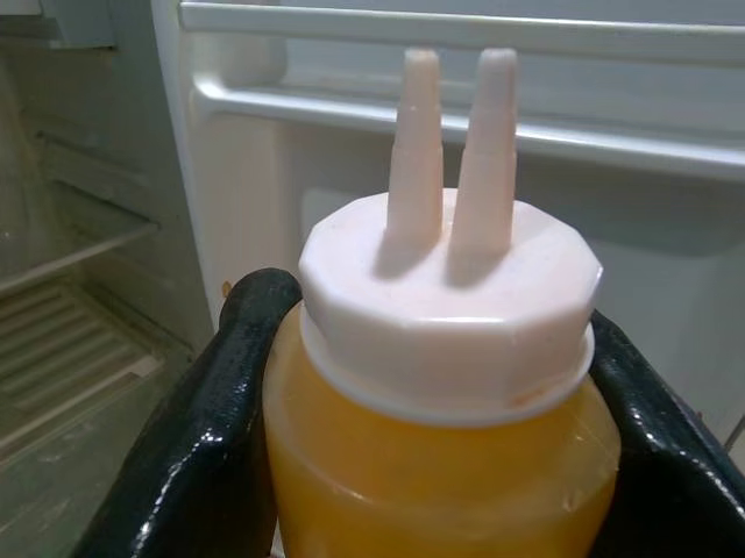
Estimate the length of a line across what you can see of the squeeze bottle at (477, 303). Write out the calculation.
Physical span ≈ 3.6 cm
Endpoints: (300, 303), (591, 303)
Span in pixels = 591 - 300 = 291 px
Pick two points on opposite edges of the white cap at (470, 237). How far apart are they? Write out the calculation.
Physical span ≈ 3.8 cm
Endpoints: (309, 237), (581, 237)
Span in pixels = 581 - 309 = 272 px
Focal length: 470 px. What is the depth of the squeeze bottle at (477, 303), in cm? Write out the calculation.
Distance = focal length · physical span / span in pixels = 470 · 3.6 / 291 = 5.8 cm
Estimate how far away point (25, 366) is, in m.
0.561
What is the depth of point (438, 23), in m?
0.208
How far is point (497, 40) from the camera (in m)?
0.202
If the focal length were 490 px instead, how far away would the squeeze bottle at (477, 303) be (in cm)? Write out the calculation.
Distance = focal length · physical span / span in pixels = 490 · 3.6 / 291 = 6.1 cm
